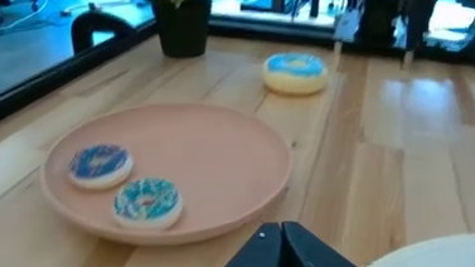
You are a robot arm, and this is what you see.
Determine the physical width of the small white donut at column 295, row 72.
Answer:
I'd put it at 3.1 inches.
I want to know how far the small white donut at column 295, row 72 is from the pink plate at column 202, row 146.
Answer:
I get 7.1 inches.
which of the pink plate and the small white donut at column 295, row 72 does the camera see from farther away
Answer:
The small white donut is further.
